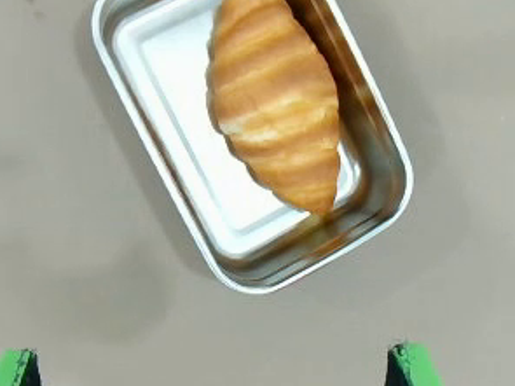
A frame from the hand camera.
Along whichever side is longest, how long is the croissant seen at 273,91?
1: 4.9 in
2: 2.7 in
Answer: 1
Could you tell me the width of the croissant seen at 273,91?
1: 4.4 in
2: 2.7 in
3: 7.3 in
4: 12.0 in
Answer: 2
